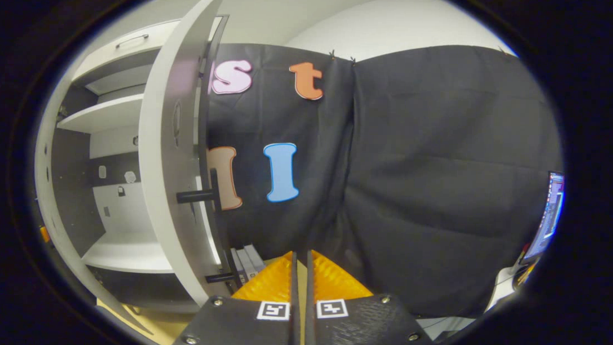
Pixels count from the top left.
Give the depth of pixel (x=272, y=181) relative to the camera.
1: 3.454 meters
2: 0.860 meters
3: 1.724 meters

2: 0.860 meters

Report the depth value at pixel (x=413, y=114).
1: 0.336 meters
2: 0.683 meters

2: 0.683 meters

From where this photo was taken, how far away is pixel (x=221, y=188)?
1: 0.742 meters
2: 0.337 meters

1: 0.742 meters

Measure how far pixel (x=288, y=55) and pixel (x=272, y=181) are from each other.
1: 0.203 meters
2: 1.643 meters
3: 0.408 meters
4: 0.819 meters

4: 0.819 meters

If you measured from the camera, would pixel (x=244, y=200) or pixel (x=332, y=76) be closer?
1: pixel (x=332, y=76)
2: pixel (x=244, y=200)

2: pixel (x=244, y=200)

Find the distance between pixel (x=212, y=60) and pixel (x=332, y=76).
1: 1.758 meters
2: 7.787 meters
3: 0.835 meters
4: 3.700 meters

3: 0.835 meters

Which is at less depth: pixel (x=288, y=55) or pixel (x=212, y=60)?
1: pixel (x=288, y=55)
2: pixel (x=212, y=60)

2: pixel (x=212, y=60)

